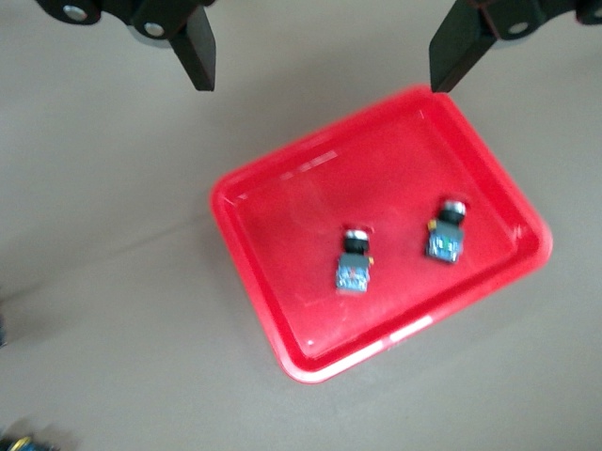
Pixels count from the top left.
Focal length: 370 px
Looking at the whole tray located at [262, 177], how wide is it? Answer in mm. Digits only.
330

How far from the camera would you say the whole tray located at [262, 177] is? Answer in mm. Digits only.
459

